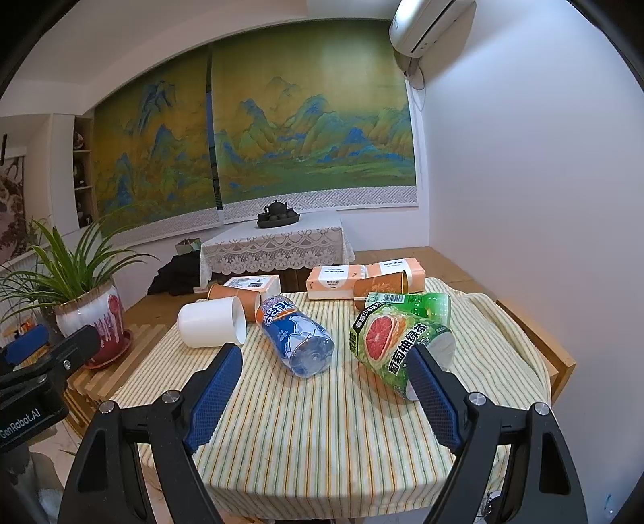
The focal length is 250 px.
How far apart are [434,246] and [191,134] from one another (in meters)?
2.116

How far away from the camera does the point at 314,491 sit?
0.154m

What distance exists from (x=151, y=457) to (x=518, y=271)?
1236 millimetres

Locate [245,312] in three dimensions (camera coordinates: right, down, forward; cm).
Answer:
(-13.2, 5.7, 40.7)

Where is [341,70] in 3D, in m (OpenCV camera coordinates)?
(0.134, -1.555, 1.357)

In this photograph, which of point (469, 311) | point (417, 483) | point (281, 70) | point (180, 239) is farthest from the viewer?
point (180, 239)

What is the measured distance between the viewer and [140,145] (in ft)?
4.965

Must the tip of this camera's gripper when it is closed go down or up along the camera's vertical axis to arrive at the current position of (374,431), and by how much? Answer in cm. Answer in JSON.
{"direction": "down", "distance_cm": 11.4}

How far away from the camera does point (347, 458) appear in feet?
0.604

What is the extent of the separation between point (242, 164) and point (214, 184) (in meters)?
0.271

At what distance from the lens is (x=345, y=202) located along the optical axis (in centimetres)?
176.1

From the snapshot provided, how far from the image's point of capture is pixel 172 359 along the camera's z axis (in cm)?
33.2

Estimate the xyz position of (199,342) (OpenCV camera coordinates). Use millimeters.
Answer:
(-190, 97, 339)

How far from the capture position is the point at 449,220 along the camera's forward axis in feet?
4.767

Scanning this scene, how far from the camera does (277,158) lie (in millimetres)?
1639

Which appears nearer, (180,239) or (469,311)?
(469,311)

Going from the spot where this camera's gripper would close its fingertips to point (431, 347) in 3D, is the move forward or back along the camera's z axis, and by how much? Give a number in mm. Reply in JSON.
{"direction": "forward", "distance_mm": 80}

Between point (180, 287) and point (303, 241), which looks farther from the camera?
point (180, 287)

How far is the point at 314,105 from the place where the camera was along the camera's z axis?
1.478 meters

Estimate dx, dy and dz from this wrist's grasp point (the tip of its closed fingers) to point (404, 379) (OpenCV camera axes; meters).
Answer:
(0.073, 0.055, 0.077)

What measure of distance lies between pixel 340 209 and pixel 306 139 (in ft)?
1.906

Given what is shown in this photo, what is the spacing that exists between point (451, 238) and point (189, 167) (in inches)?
78.98

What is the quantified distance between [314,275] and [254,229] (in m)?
0.979

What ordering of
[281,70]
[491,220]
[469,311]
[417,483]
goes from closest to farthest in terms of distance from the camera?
[417,483] → [469,311] → [491,220] → [281,70]

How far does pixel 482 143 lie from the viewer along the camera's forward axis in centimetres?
89.4

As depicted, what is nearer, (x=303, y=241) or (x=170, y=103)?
(x=303, y=241)

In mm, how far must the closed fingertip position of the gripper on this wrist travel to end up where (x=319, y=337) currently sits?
151
